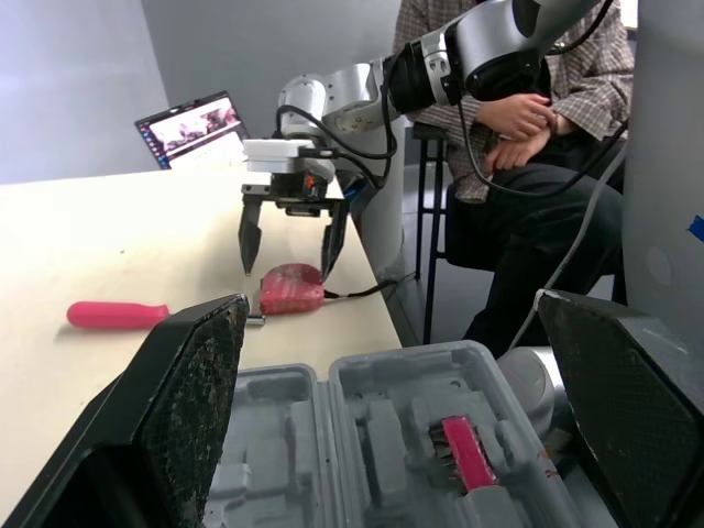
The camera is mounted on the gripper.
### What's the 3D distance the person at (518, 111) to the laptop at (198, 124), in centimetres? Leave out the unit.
69.9

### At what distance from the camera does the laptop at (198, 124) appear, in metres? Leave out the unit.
0.986

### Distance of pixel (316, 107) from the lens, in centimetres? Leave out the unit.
39.4

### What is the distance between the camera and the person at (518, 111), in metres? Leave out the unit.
0.880

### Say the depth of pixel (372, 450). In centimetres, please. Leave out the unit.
25.3

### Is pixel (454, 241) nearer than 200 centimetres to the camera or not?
Yes

